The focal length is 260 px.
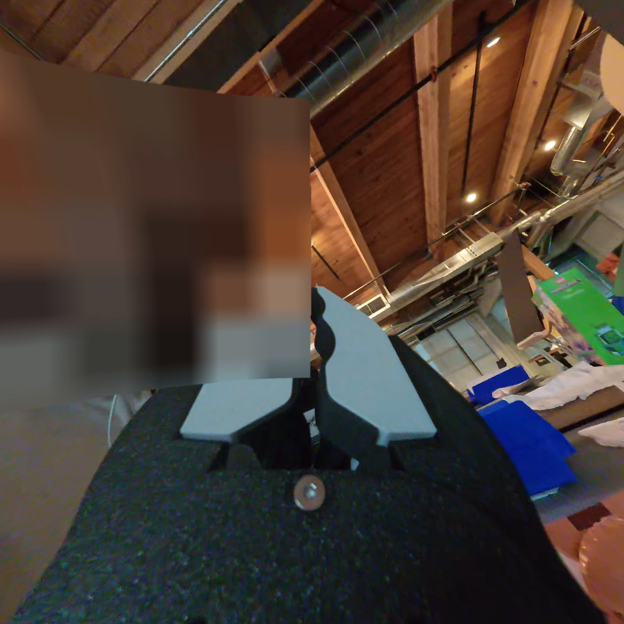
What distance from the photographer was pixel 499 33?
255.6 centimetres

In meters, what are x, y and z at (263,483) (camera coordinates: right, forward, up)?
(-0.009, 0.050, -0.033)

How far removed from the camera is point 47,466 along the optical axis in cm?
19.6

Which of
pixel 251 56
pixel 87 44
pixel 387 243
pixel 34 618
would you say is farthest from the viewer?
pixel 387 243

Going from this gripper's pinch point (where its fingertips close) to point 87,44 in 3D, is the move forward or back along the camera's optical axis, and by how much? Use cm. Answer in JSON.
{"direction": "forward", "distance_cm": 148.5}

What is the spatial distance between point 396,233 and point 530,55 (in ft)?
7.850

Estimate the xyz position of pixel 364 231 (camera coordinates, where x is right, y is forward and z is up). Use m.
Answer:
(0.846, 4.195, 1.284)

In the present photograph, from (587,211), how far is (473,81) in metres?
3.741

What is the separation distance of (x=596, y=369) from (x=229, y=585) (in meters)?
0.934

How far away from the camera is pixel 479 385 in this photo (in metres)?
1.425

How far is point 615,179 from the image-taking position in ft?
13.021

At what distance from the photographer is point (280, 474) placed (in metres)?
0.052

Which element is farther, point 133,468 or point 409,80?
point 409,80

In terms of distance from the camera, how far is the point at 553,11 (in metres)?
2.422

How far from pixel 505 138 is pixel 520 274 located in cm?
396.8

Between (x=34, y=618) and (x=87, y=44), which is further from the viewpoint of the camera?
(x=87, y=44)

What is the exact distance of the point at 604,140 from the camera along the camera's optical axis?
3.618m

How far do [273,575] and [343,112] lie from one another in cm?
323.5

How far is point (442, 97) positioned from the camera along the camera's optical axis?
2.464m

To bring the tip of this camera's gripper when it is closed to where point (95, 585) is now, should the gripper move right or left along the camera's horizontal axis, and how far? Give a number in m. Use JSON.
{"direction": "left", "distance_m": 0.031}

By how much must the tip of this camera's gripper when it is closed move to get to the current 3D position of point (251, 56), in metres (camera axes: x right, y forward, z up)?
(-0.346, 1.356, 1.452)

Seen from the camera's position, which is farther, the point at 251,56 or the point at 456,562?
the point at 251,56

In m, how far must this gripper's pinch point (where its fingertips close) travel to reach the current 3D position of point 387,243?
4.881

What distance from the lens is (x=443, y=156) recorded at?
10.006 feet

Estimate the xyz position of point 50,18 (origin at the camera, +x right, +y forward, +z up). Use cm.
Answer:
(-149.9, 150.3, 168.5)

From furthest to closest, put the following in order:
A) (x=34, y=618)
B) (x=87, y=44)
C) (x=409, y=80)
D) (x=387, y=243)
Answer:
(x=387, y=243), (x=409, y=80), (x=87, y=44), (x=34, y=618)

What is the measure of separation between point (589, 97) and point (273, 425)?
4.565 m
